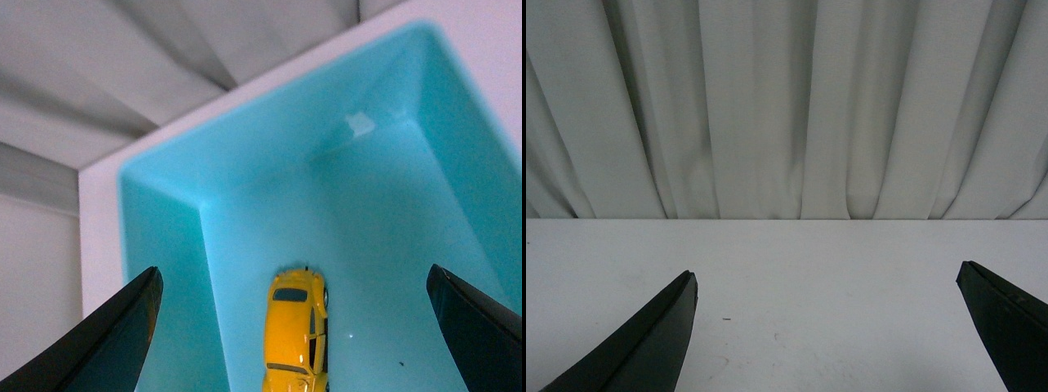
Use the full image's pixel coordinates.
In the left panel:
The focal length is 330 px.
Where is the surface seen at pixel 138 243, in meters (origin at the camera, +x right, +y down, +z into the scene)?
(-0.093, 0.037, 0.248)

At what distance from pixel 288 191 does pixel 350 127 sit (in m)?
0.079

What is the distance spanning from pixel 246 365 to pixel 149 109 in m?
0.272

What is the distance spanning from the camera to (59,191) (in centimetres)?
40.0

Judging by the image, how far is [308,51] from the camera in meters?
0.342

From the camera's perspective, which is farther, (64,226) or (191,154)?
(64,226)

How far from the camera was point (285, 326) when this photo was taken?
23.4 cm

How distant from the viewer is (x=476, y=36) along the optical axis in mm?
287

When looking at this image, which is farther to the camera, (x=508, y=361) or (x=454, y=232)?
(x=454, y=232)

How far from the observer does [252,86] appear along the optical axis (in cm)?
35.9

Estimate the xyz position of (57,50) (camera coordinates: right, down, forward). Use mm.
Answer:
(-157, -112, 251)

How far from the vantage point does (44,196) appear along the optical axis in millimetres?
378

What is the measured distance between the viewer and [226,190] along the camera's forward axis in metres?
0.329

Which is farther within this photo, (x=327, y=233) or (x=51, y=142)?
(x=51, y=142)

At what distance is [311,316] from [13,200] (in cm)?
32.6

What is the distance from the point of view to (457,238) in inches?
9.64

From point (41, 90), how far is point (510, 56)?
415 millimetres
